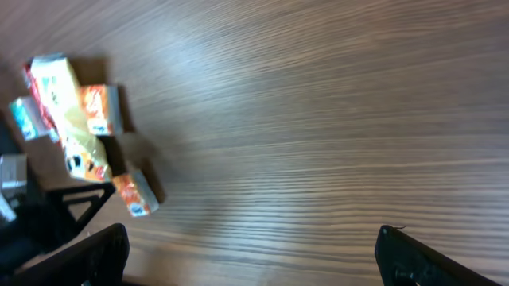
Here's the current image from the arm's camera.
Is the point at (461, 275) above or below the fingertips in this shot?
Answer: below
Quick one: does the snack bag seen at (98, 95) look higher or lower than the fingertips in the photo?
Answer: higher
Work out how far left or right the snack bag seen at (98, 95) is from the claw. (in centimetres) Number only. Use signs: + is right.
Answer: -22.4
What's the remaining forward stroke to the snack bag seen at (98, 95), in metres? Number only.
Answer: 0.291
